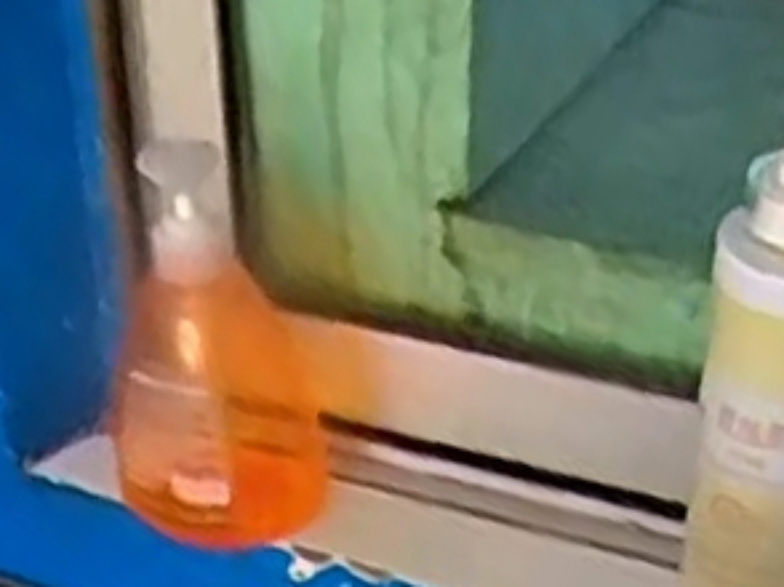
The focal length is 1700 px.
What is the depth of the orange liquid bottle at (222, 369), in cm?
72.8
